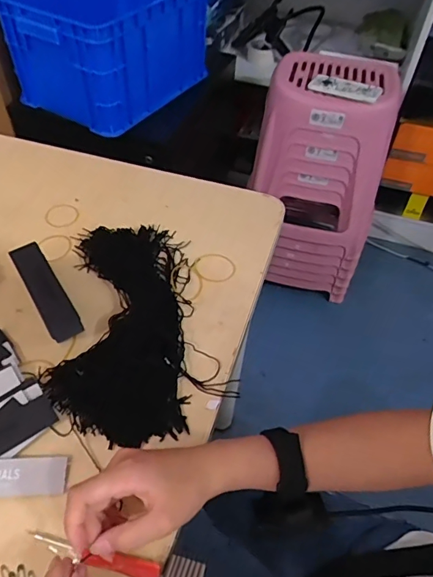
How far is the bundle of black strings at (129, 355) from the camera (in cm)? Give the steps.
Edges: (103, 226), (117, 445)
True size ≈ 24.6 cm
Size in pixels = √((117 - 103)² + (445 - 226)²) = 219 px
Focal length ≈ 450 px
Depth = focal length × true size / size in pixels = 450 × 24.6 / 219 = 50.5 cm
